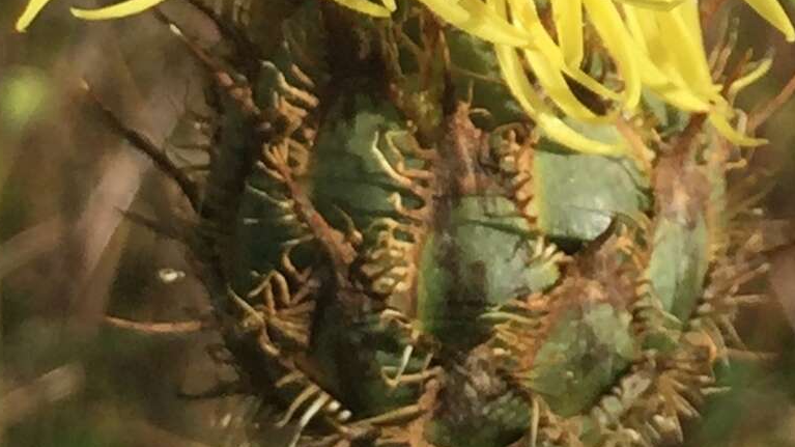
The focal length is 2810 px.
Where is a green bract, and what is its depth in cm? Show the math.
Location: (453, 254)
Edges: (210, 127), (703, 386)
Size in pixels = √((703 − 210)² + (386 − 127)²) = 557 px
Actual size ≈ 2.3 cm
Depth = focal length × actual size ÷ size in pixels = 2810 × 2.3 ÷ 557 = 11.6 cm
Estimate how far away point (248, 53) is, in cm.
12.1
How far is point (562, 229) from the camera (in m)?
0.12
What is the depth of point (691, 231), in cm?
11.9
